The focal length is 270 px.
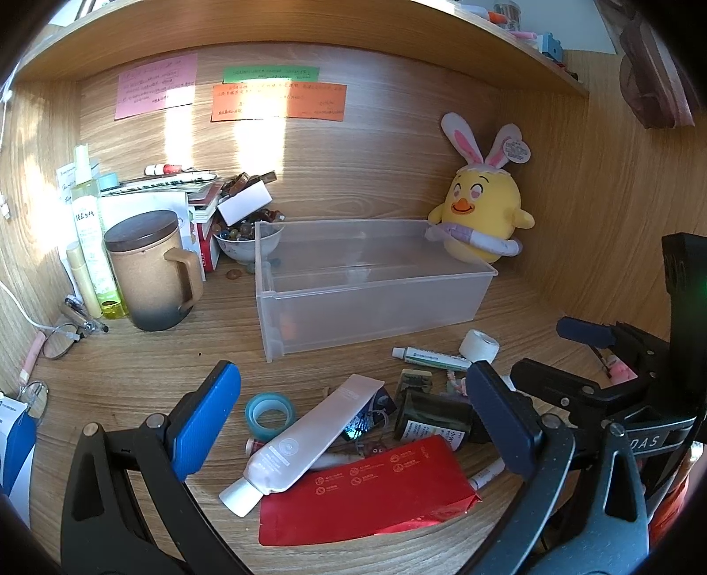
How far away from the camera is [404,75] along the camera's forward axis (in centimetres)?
35.1

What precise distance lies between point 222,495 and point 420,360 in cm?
20.3

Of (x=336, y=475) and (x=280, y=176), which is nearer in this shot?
(x=336, y=475)

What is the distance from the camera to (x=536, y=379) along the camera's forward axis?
0.373ft

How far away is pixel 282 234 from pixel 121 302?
9.17 inches

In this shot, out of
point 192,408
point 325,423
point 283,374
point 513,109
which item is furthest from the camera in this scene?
point 513,109

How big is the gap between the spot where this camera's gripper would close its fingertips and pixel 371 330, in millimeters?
139

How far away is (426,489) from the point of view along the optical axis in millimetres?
114

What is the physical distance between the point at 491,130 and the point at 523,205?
0.17 metres

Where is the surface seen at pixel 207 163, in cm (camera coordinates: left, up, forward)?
(22.8, 18.9, 34.7)

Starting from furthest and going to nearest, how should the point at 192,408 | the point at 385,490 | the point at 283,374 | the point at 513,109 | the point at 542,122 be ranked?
the point at 513,109 → the point at 542,122 → the point at 283,374 → the point at 385,490 → the point at 192,408

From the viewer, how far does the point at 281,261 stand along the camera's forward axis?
36.0cm

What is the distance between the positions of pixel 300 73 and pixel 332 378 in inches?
16.33

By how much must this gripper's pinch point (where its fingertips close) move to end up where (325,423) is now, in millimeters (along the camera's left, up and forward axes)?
(19, -59, 37)

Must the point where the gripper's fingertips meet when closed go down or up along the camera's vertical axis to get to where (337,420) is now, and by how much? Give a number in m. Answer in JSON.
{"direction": "down", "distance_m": 0.057}

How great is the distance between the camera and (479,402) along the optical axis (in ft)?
0.29

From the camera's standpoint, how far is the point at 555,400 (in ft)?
0.33

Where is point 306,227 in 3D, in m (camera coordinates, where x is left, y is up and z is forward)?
(0.061, 0.076, 0.343)

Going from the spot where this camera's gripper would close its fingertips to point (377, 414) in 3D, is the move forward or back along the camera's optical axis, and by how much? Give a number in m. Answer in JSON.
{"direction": "forward", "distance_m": 0.059}

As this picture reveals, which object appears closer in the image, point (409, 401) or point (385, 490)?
point (385, 490)

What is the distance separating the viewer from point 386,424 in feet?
0.63

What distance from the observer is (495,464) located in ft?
0.50

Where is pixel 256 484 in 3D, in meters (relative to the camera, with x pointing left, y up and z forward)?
(0.060, -0.122, 0.127)

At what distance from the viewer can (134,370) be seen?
0.637 ft

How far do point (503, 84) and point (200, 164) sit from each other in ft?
1.81

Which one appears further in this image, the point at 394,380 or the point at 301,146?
the point at 301,146

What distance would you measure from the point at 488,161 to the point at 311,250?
348mm
